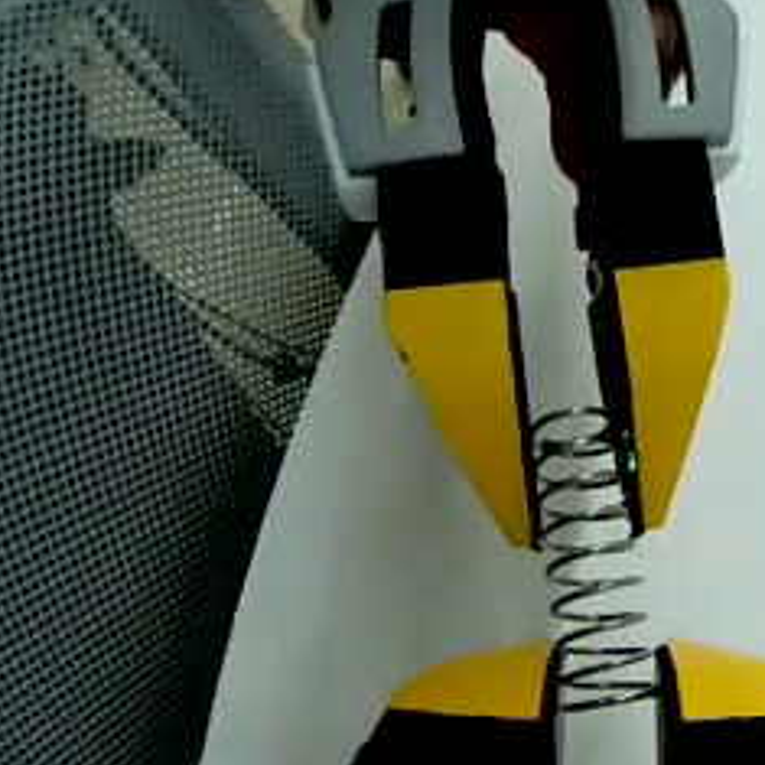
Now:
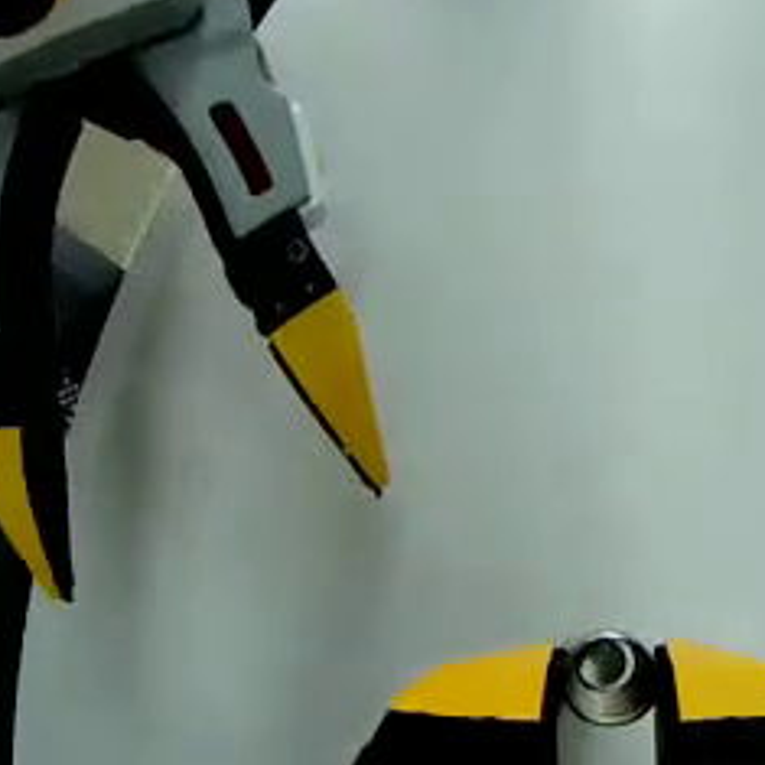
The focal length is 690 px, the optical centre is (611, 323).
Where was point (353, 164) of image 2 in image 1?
hidden
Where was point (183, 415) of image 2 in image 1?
hidden
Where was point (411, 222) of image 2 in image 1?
hidden
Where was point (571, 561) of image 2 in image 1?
out of view
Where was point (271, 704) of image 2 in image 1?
[601, 599]
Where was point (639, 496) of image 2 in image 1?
out of view
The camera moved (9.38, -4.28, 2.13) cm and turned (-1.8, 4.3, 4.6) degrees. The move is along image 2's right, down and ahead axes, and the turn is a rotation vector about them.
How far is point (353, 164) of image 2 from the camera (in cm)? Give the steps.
In image 1: hidden, so can't triangulate
Depth by eye ~ 26.9 cm
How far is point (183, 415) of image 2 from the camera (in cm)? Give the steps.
In image 1: hidden, so can't triangulate
Depth by eye ~ 21.1 cm
